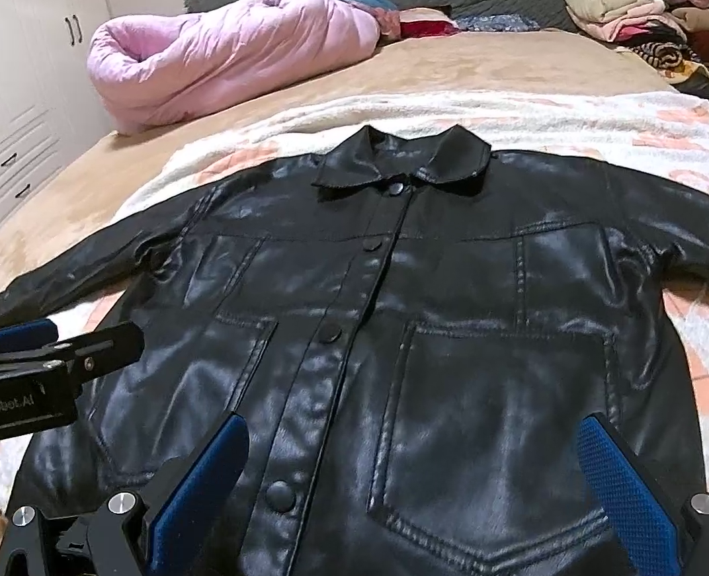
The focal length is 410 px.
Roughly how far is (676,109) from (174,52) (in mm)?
1132

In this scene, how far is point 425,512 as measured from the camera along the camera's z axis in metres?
0.17

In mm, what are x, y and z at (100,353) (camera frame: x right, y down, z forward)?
(-99, 23, 134)

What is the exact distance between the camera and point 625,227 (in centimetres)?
26.5

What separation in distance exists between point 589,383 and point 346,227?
245 millimetres

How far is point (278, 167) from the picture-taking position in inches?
18.60

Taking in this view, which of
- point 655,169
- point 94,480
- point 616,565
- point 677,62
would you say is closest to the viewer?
point 616,565

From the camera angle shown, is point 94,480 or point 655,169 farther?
point 655,169

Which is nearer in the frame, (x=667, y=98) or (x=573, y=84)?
(x=667, y=98)

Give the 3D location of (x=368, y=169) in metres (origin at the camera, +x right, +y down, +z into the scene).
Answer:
(0.013, -0.126, 0.421)

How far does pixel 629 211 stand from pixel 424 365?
222mm

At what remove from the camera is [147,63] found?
2.742 feet

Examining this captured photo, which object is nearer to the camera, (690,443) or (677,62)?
(690,443)

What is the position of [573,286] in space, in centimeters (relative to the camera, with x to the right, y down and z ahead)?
(14.6, -0.2, 24.5)

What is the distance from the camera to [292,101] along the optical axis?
2.807 feet

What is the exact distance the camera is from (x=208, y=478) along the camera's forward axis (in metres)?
0.09

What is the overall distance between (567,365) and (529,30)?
181.8 cm

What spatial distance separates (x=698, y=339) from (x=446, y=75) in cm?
82.9

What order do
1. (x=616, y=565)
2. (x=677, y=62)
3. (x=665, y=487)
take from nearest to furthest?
(x=665, y=487) → (x=616, y=565) → (x=677, y=62)

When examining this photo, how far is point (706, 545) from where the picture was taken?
0.133 feet

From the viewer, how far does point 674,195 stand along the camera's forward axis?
0.28m

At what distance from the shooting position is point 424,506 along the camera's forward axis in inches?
6.85

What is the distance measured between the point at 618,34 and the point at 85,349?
178.0 centimetres
